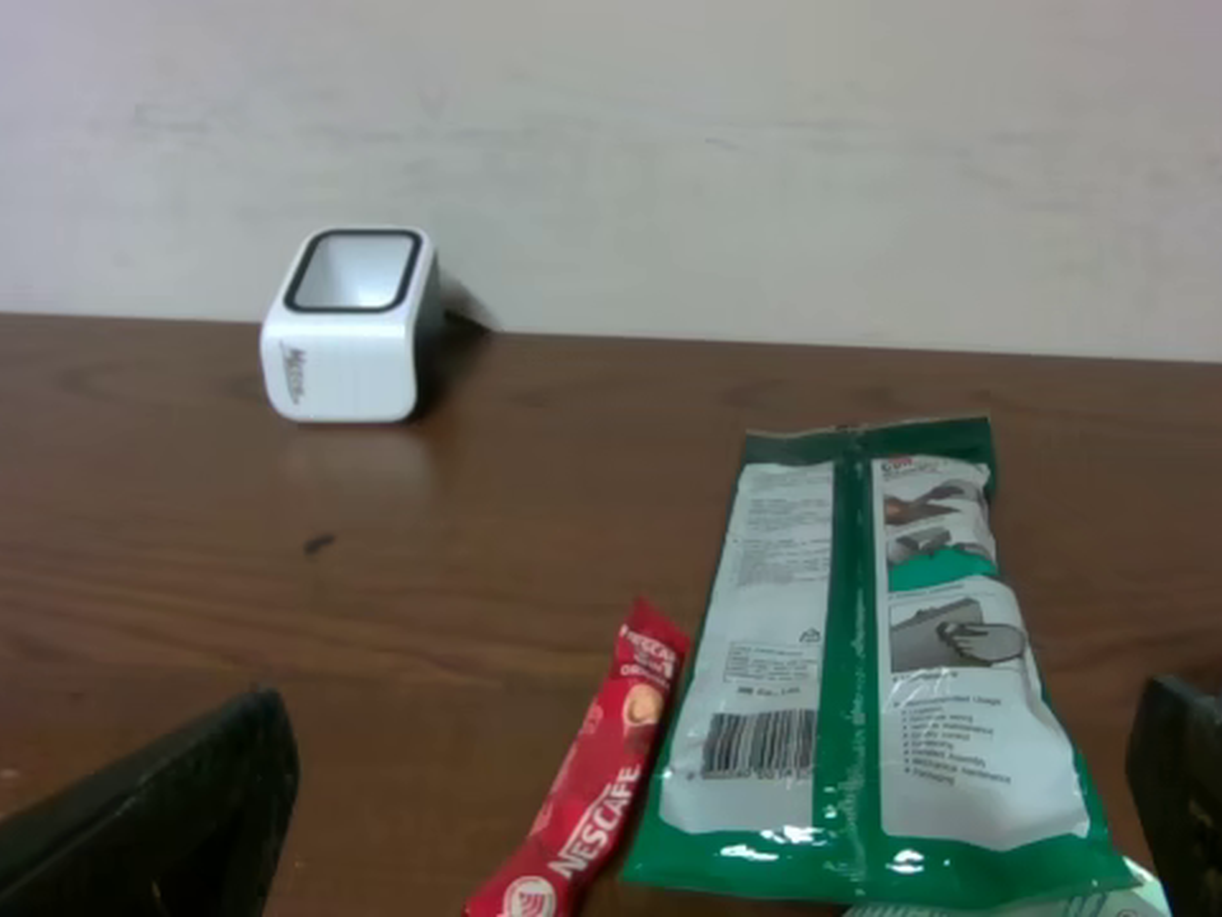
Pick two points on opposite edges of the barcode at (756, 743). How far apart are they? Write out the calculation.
Real span ≈ 3.5 cm
Edge pixels: (706, 743), (813, 743)
Span in pixels = 813 − 706 = 107 px
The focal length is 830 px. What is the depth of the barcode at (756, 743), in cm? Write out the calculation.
Distance from the camera = focal length × real span / span in pixels = 830 × 3.5 / 107 = 27.1 cm
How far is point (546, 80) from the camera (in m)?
0.54
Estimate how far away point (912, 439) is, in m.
0.46
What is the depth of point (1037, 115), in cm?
53.7
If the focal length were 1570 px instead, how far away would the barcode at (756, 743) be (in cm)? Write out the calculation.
Distance from the camera = focal length × real span / span in pixels = 1570 × 3.5 / 107 = 51.4 cm
